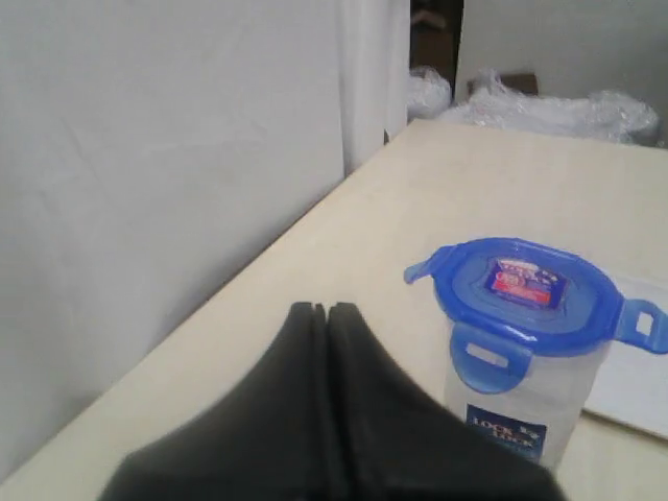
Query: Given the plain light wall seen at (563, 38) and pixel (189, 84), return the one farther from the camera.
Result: plain light wall seen at (563, 38)
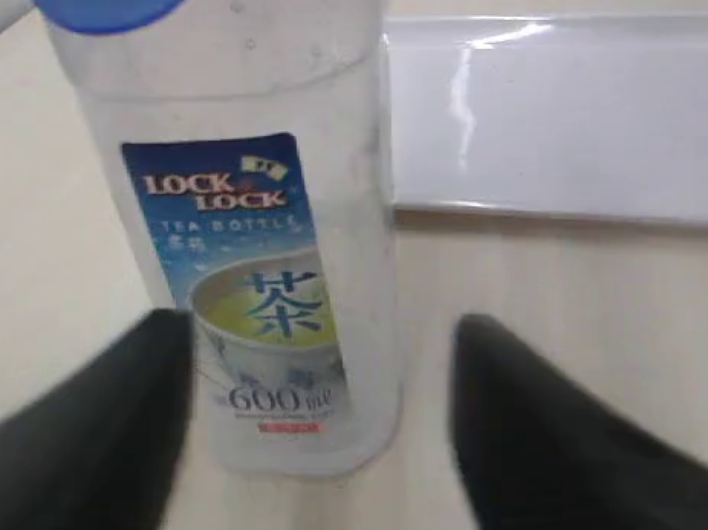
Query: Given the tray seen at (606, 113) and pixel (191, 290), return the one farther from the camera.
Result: tray seen at (606, 113)
